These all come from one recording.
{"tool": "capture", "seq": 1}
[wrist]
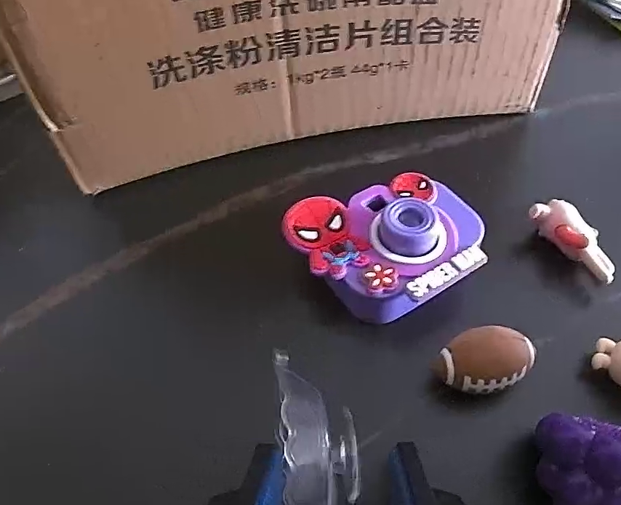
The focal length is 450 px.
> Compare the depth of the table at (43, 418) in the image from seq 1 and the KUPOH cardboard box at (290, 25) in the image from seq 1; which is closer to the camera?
the table
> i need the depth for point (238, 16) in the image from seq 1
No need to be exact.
0.15m
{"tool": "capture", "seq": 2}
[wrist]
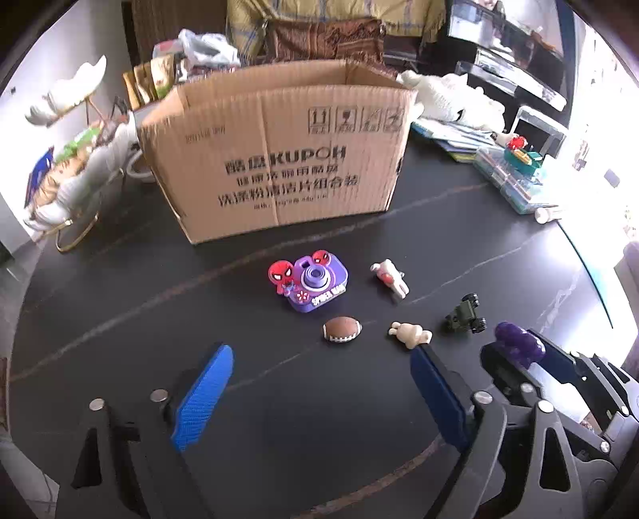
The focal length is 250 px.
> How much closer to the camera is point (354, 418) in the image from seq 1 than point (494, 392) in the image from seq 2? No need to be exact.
0.04m
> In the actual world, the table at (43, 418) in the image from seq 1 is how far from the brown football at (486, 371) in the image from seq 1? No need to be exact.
0.15m
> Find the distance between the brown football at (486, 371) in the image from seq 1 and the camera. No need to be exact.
0.12m
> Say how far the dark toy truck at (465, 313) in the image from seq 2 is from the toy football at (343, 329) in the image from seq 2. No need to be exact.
0.10m
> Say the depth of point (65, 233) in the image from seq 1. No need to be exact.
0.19m
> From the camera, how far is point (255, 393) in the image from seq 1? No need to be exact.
0.14m
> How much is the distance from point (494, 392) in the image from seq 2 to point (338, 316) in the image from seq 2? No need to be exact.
0.17m
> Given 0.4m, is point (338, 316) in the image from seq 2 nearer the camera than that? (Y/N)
Y
